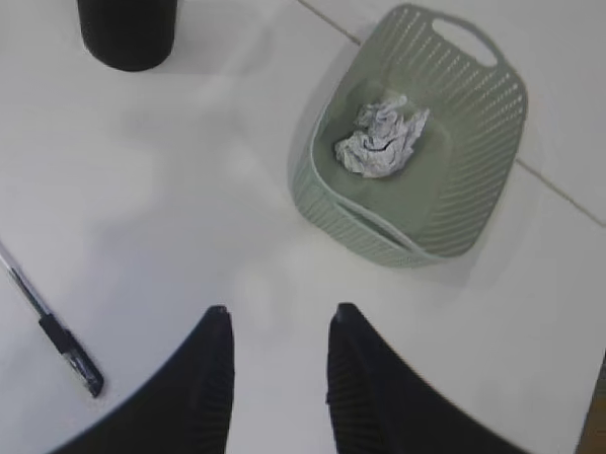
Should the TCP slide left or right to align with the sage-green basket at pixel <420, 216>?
Right.
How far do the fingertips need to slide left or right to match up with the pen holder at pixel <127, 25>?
From here, 11.1 cm left.
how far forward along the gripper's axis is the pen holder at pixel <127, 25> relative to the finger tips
Around 31.6 cm to go.
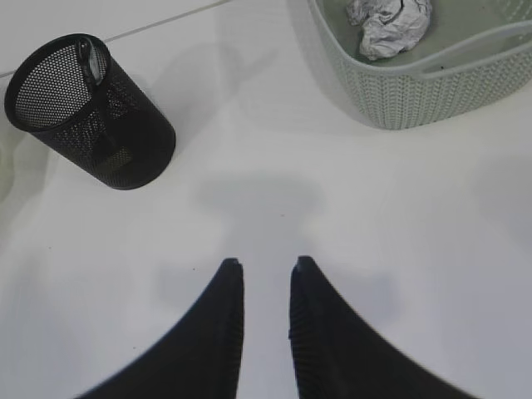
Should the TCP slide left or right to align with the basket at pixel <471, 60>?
Right.
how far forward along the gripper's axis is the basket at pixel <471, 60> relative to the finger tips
Around 14.0 cm to go.
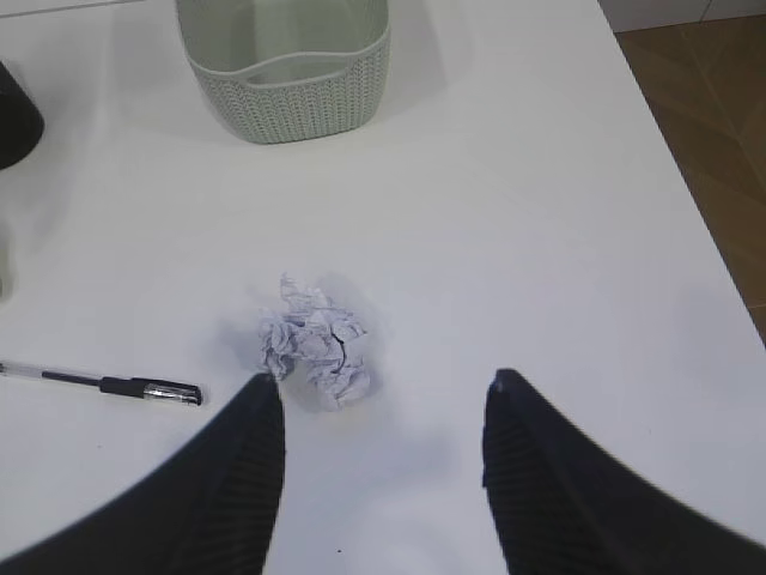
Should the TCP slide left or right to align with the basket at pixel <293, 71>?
Left.
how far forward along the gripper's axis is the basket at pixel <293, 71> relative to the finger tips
Around 32.8 cm to go.
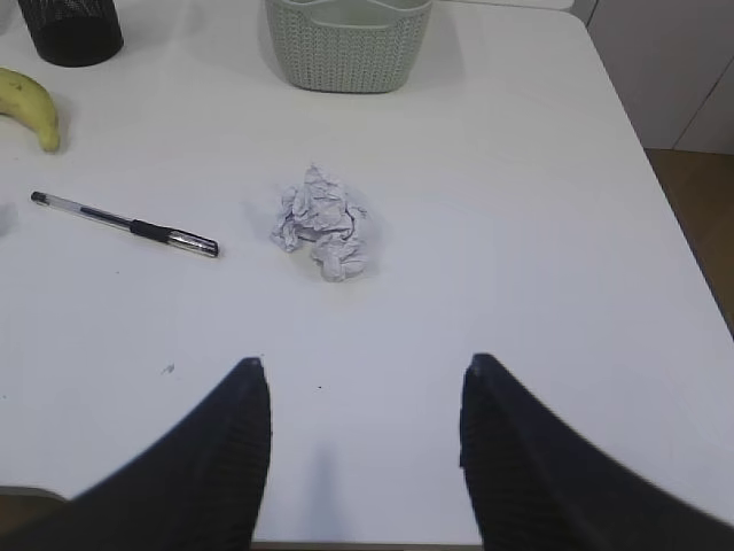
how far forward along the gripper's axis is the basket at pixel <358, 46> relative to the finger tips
Around 42.8 cm to go.
